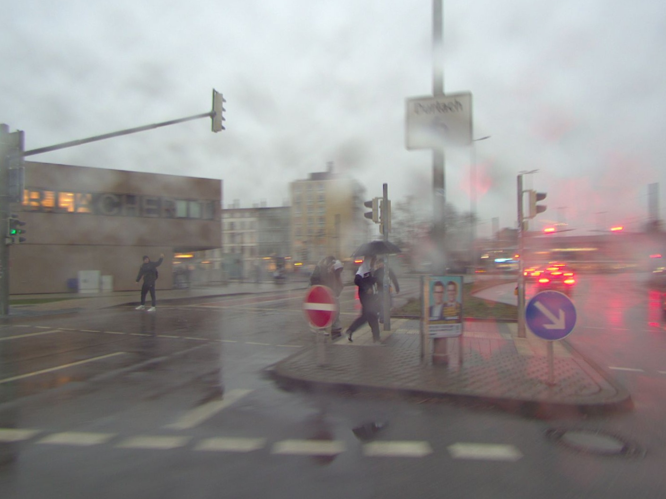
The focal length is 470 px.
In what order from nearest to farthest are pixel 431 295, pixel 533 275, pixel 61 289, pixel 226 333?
pixel 533 275 < pixel 226 333 < pixel 431 295 < pixel 61 289

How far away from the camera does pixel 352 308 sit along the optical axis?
654cm

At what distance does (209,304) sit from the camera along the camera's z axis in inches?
251

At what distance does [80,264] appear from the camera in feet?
90.8

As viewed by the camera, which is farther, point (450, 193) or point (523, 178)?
point (450, 193)

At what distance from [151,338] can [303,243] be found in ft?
34.9

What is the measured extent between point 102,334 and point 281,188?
1033 inches

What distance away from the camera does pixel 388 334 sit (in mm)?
6472

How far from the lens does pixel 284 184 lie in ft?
21.9

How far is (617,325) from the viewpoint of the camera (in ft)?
18.0

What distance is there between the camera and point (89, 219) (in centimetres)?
2811

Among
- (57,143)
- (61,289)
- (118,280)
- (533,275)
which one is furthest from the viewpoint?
(118,280)

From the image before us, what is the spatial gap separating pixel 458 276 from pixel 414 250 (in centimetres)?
87

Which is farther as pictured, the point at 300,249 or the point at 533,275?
the point at 300,249

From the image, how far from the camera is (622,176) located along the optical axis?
5468 millimetres

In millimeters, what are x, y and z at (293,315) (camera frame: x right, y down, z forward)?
(-575, 906, 6570)

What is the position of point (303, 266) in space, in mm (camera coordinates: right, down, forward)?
(-421, 231, 6602)

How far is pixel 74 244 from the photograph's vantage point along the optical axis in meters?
27.6

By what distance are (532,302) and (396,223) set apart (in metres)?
2.13

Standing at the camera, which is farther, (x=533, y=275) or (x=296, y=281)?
(x=296, y=281)

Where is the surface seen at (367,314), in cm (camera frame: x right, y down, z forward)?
(47, 87, 653)

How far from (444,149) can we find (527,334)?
9.22 ft

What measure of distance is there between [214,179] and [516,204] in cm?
2881
